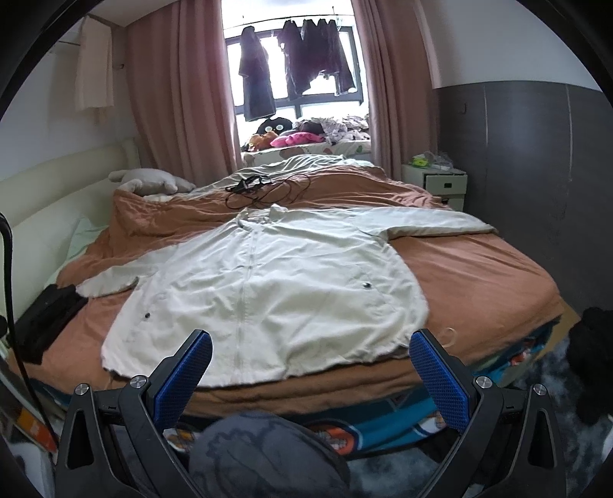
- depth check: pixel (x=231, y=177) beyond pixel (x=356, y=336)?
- Yes
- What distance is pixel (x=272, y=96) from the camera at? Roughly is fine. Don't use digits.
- One hundred eighty-seven centimetres
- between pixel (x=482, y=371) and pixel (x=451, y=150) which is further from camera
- Pixel (x=451, y=150)
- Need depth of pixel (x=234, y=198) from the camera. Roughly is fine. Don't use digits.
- One hundred four centimetres
